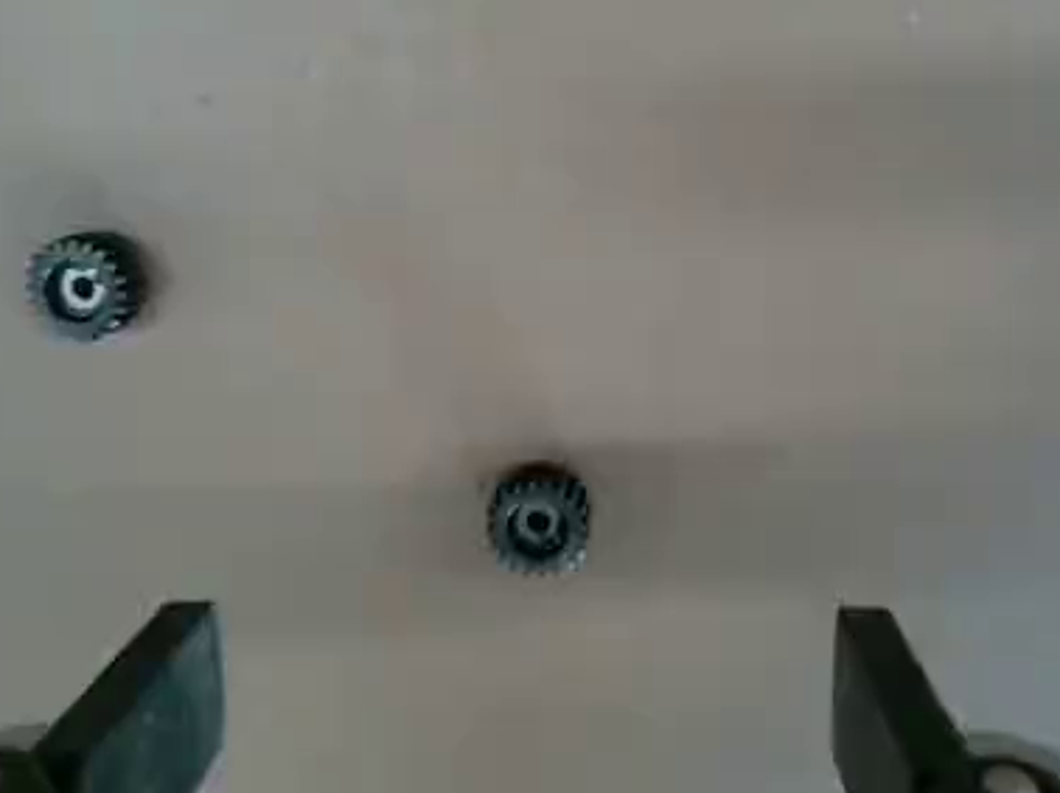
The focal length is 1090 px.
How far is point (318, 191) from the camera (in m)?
0.22
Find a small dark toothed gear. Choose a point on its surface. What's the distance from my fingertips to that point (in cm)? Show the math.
Where the fingertips would meet: pixel (533, 626), depth ≈ 15.6 cm
Small dark toothed gear: pixel (539, 511), depth ≈ 23.0 cm
Ahead = object depth - fingertip depth = 23.0 - 15.6 = 7.4 cm
Right of the fingertips ≈ -0.3 cm
Down from the fingertips ≈ 0.0 cm
Distance = √(ahead² + right² + down²) = √(7.4² + (-0.3)² + 0.0²) = 7.4 cm
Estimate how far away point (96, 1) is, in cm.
21.9
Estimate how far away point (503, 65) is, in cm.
21.8
